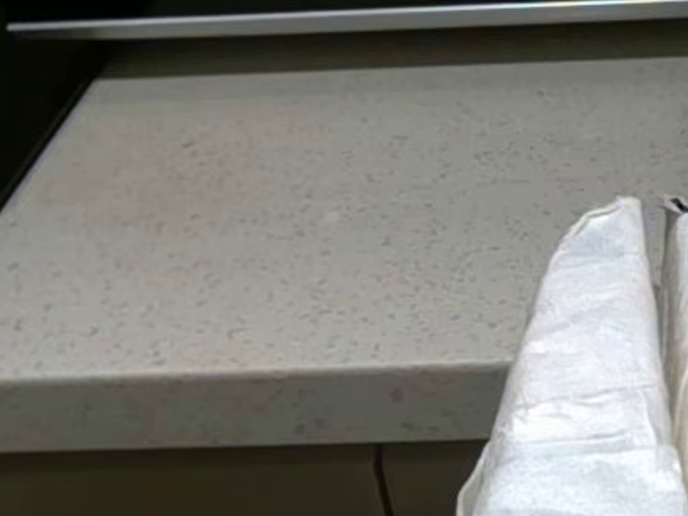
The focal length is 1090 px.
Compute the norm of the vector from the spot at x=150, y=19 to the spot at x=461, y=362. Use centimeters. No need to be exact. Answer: 28
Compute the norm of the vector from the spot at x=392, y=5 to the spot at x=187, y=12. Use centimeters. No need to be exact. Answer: 10
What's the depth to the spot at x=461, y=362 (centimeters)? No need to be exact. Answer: 36
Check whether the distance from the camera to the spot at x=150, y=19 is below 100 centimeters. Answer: Yes.
